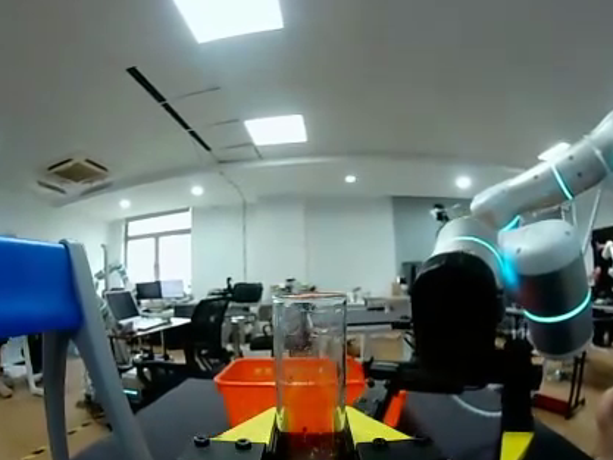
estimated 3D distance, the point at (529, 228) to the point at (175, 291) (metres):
5.76
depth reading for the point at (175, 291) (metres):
5.30
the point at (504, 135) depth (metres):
3.10
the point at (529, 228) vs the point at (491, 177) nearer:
point at (529, 228)
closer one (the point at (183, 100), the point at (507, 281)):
point at (507, 281)
